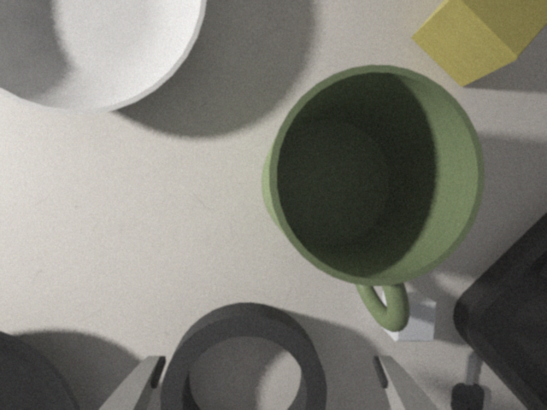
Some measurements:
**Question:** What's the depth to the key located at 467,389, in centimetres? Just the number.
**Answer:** 23.3

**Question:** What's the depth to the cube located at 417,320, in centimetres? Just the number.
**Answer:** 20.5

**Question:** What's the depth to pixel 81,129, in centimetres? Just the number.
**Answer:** 21.1

